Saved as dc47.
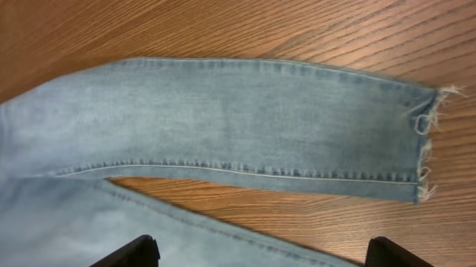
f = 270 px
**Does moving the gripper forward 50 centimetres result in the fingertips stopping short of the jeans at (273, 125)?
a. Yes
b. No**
b

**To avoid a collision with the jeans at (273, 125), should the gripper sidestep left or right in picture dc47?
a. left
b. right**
a

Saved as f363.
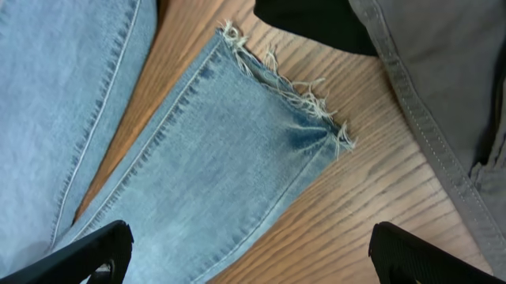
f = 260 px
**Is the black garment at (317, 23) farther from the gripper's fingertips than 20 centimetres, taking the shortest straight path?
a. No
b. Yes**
a

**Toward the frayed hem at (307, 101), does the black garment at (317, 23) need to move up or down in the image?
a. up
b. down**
b

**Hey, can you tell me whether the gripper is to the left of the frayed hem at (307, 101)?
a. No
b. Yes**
b

